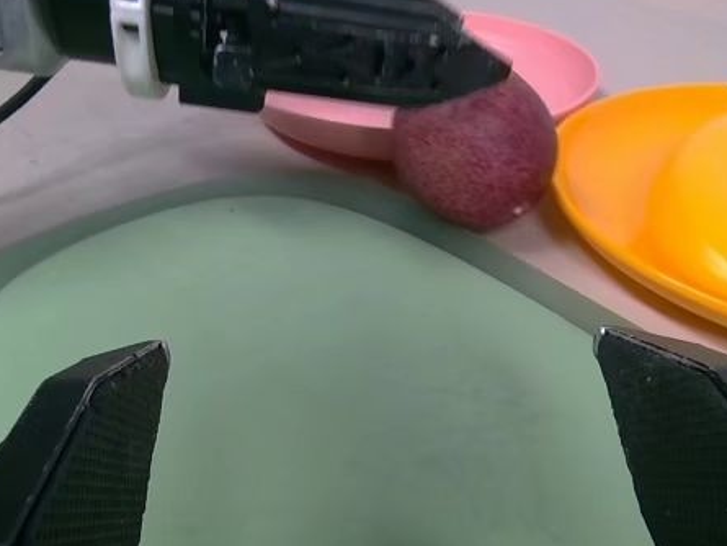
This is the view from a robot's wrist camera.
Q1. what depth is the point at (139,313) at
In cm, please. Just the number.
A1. 21.3

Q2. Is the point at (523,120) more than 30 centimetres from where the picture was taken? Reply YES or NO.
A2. NO.

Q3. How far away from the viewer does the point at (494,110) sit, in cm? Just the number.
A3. 23.5

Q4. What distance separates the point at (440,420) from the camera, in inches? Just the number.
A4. 7.1

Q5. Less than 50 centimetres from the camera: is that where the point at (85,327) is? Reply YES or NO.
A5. YES.

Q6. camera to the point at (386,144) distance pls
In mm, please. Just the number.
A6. 283

